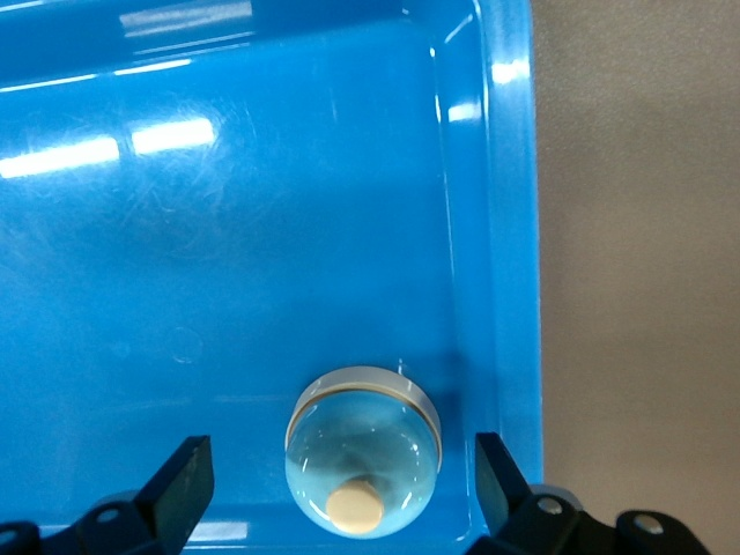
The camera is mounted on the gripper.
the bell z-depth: 6 in.
